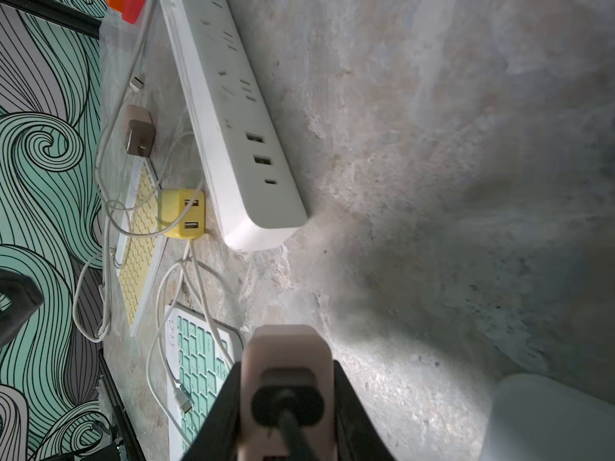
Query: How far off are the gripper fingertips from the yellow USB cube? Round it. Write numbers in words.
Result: sixteen centimetres
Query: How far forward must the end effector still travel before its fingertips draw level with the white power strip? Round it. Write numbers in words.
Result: eight centimetres
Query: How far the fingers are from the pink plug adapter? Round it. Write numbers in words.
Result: three centimetres
